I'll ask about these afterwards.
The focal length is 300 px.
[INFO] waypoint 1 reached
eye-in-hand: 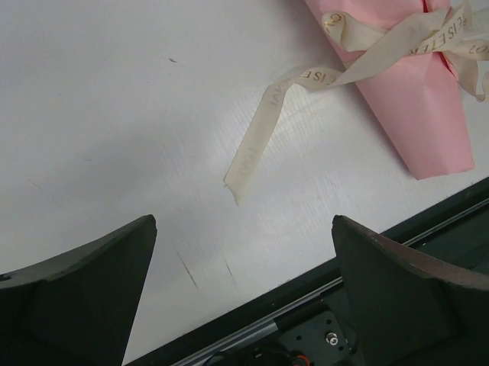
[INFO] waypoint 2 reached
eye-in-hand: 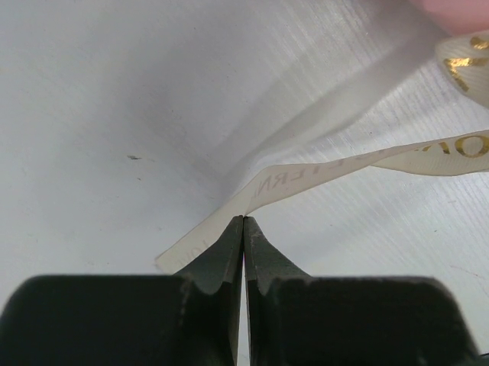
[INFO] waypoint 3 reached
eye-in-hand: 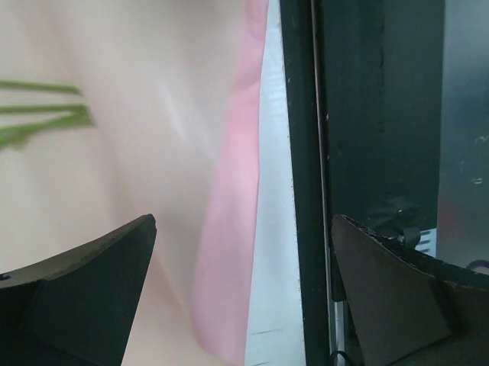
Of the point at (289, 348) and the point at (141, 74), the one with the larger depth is the point at (289, 348).
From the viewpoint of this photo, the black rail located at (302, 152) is 29.5 cm away.
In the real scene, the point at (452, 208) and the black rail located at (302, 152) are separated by 19.6 cm, point to point.
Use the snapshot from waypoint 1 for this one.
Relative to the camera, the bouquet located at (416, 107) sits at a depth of 28.6 cm.
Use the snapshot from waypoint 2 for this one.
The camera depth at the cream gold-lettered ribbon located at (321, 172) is 15.0 cm.
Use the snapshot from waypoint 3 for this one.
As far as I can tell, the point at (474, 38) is 30.2 cm from the camera.
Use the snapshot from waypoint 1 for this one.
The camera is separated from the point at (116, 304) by 10.5 cm.
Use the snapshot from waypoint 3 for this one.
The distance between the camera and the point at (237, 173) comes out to 28.4 cm.
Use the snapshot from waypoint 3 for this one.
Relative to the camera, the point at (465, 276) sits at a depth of 7.4 cm.
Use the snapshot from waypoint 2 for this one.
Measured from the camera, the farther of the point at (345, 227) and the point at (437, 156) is the point at (345, 227).
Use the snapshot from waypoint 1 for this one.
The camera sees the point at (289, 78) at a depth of 31.1 cm.
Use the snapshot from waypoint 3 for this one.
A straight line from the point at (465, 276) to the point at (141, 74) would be 25.3 cm long.
